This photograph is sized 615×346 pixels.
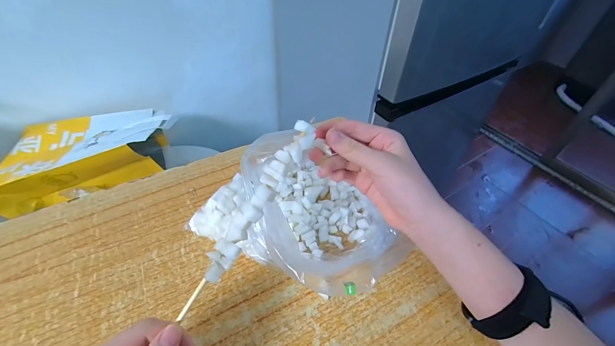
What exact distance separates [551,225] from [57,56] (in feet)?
6.833

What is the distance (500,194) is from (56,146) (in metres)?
1.891

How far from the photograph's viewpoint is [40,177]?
0.605 m

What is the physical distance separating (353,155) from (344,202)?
0.463 ft

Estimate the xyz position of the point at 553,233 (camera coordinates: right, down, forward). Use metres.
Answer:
(1.227, 0.303, 1.432)

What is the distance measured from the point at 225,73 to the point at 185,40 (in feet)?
0.498

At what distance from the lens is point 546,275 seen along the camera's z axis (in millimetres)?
1331

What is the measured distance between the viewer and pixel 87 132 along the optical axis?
0.796m

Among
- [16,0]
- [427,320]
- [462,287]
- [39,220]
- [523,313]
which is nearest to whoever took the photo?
[523,313]

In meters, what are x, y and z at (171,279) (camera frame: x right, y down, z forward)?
(-0.148, 0.116, 0.313)

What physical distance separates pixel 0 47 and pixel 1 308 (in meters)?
0.709

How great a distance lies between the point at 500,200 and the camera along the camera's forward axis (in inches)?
59.94

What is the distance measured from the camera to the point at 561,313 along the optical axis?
247mm

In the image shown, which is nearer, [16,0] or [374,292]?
[374,292]

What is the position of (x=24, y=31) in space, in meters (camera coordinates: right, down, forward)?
(-0.663, -0.332, 0.672)

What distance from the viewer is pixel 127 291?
11.95 inches

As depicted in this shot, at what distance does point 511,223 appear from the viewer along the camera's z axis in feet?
4.667

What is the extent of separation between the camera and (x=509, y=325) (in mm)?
244

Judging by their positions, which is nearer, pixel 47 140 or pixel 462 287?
pixel 462 287

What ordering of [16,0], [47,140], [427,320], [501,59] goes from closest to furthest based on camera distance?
[427,320], [16,0], [47,140], [501,59]

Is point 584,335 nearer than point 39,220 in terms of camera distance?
Yes

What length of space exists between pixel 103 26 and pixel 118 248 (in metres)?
0.711

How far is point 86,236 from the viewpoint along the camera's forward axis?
1.139 feet
